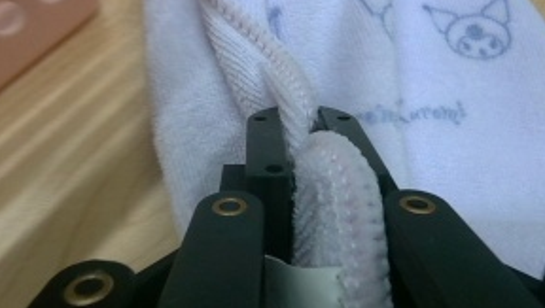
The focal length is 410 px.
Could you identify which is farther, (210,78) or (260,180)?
(210,78)

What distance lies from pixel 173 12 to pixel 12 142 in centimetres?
6.0

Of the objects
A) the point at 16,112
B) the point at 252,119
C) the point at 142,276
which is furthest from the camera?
the point at 16,112

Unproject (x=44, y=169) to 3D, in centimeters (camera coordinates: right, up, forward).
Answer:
(-6.4, -0.4, 11.3)

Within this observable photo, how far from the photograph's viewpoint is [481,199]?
0.107 metres

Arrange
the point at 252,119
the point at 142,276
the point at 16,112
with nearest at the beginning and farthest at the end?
the point at 142,276
the point at 252,119
the point at 16,112

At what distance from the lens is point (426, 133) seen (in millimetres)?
114

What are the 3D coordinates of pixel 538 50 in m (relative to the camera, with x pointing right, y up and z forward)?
(0.089, 0.035, 0.137)

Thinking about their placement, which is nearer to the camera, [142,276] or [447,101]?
[142,276]

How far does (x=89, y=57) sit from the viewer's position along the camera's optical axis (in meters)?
0.129

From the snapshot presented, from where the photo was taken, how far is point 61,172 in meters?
0.113

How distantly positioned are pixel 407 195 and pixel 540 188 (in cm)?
5.6

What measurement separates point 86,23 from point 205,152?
70 millimetres

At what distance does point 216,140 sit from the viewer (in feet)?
0.341

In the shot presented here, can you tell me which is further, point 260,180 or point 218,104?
point 218,104

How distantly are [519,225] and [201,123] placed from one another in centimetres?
8.5

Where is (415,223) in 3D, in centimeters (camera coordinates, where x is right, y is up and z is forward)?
(2.5, -1.2, 7.1)

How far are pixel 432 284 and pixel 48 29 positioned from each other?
0.123 metres

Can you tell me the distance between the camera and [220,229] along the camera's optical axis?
69 millimetres

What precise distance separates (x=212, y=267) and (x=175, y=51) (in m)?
0.075

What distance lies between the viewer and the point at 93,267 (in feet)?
0.207

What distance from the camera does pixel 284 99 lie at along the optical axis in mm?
103

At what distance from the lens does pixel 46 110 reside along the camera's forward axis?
0.396ft
